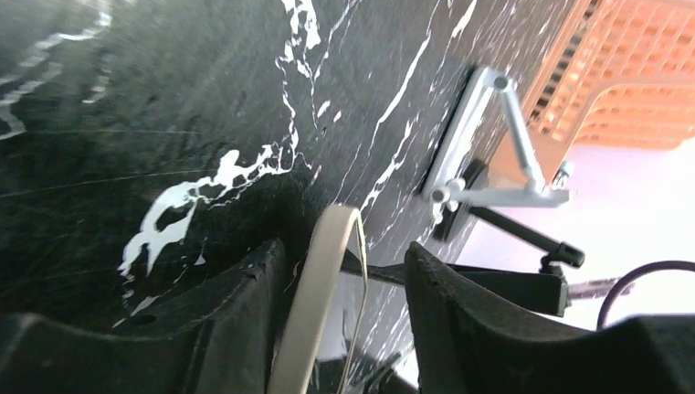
Is the separation between the surface at column 209, row 73 and the camera under 200 mm? Answer yes or no.
Yes
depth from camera for the surface at column 315, row 103
Roughly 134 mm
Is the surface at column 630, row 312 less than 1300 mm from the camera? Answer yes or no.
Yes
What's the distance to the surface at column 36, row 140 from the camera position?
Roughly 67 mm
depth from camera for the surface at column 691, row 5
Roughly 533 mm
How much distance separates the camera from the surface at column 363, row 143?
Roughly 181 mm
